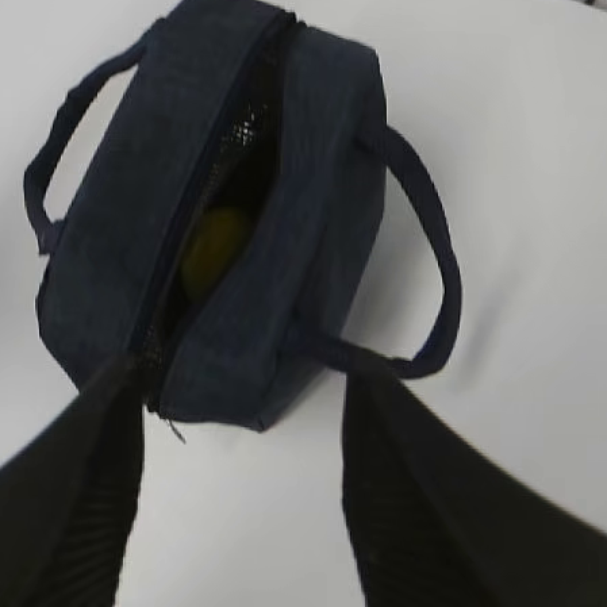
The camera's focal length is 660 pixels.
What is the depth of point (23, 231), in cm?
53.3
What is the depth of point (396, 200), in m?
0.493
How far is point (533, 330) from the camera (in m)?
0.455
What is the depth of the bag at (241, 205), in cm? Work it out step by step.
Real size ≈ 18.7 cm
Edges: (44, 271), (411, 149)
Apparent size = √((411 − 44)² + (271 − 149)²) = 387 px
Depth = focal length × real size ÷ apparent size = 660 × 18.7 ÷ 387 = 31.9 cm
